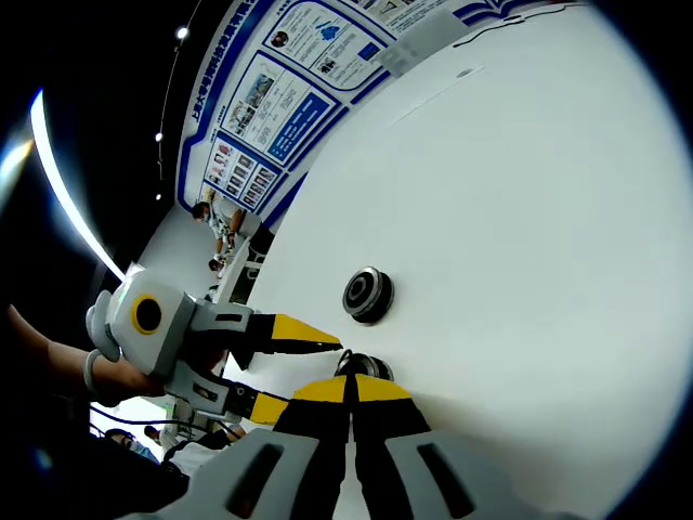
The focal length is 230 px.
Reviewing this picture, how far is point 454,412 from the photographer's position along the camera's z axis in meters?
0.09

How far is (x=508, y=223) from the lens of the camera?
0.12m

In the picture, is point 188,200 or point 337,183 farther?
point 188,200

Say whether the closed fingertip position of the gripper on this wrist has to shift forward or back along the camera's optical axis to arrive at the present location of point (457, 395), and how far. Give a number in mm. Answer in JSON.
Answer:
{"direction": "back", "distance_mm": 29}

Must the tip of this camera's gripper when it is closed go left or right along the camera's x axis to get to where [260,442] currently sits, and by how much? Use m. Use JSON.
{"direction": "left", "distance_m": 0.030}

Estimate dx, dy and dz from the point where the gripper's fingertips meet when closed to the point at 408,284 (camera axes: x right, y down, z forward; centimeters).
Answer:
(3.9, -4.9, 4.2)

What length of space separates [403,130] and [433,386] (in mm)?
382

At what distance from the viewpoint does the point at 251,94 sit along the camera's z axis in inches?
68.80

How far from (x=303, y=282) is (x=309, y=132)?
2391 millimetres

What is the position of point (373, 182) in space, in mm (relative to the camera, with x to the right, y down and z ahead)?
(32, -124, 317)

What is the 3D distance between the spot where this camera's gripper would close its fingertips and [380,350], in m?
0.04

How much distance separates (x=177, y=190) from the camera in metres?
3.15

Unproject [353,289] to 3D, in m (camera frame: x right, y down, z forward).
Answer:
(0.002, 0.018, 0.185)

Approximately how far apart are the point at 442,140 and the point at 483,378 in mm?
251

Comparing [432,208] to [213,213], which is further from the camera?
[213,213]

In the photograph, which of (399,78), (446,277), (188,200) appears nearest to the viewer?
(446,277)

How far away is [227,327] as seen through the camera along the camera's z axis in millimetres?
149

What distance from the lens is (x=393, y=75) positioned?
0.73 meters

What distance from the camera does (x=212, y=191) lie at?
3108 millimetres

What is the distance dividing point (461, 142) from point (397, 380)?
0.23 meters

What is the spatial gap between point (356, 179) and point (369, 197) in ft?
0.34

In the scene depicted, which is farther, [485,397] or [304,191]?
[304,191]

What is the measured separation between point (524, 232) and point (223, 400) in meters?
0.21

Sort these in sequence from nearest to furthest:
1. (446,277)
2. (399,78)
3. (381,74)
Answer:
(446,277) < (399,78) < (381,74)

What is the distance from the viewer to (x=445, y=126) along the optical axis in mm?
236

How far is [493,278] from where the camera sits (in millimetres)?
114

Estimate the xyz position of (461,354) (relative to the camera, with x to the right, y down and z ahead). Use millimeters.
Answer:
(60, 47, 108)
